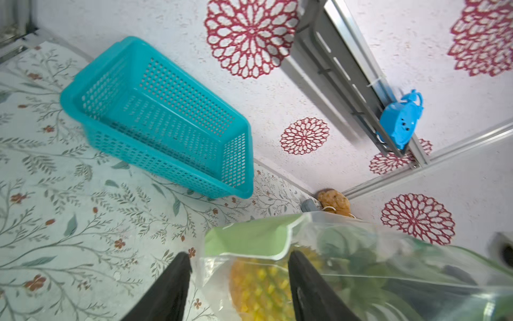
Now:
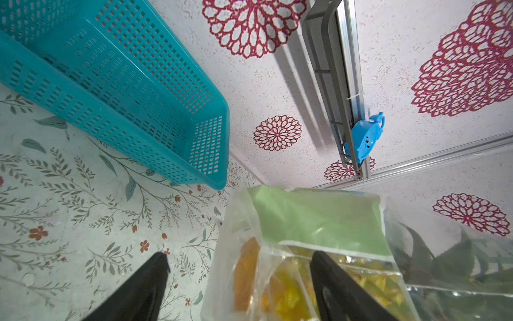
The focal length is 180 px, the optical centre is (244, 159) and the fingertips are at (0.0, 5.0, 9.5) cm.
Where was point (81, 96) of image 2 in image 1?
[134, 144]
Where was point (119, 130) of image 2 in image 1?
[162, 163]
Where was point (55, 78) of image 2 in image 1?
[118, 136]
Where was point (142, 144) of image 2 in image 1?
[178, 169]
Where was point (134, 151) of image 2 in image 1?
[174, 176]
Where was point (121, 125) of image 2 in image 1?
[162, 158]
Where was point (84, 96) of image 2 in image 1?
[136, 144]
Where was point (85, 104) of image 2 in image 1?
[137, 149]
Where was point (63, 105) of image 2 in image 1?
[125, 152]
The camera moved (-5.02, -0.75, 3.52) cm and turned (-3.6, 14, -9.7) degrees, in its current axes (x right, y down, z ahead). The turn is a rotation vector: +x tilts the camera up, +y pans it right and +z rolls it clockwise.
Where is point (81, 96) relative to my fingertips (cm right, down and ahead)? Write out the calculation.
Same point in image 1: (134, 144)
Lens distortion: small, but non-square pixels can throw off triangulation
Depth by eye ≈ 18.9 cm
Right of the camera ≈ -17.1 cm
Down from the camera ≈ -6.1 cm
From the fingertips = (right, down, depth) - fingertips = (-17.1, -6.1, 18.9) - (0.0, 5.0, 9.5) = (-17.1, -11.1, 9.4) cm
Between the fingers? no
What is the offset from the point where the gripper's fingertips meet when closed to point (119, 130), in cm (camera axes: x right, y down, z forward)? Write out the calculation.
Same point in image 1: (162, 163)
Lens distortion: small
Without the rotation = (162, 163) rotated by (3.6, -14, 9.7) degrees = (102, 131)
Parallax in x = 102 - 119 = -17 px
Pixels from centre = 102 - 244 = -142 px
Depth = (focal length * move right - pixels from centre * move ahead) / parallax = (180 * (-5.02) - (-142) * 3.52) / (-17) = (-903.6 - (-499.84)) / (-17) = -403.76 / (-17) = 23.8 cm
Right of the camera ≈ -16.4 cm
Down from the camera ≈ -3.5 cm
From the fingertips = (right, down, depth) - fingertips = (-16.4, -3.5, 23.8) - (0.0, 5.0, 9.5) = (-16.4, -8.5, 14.3) cm
Between the fingers? no
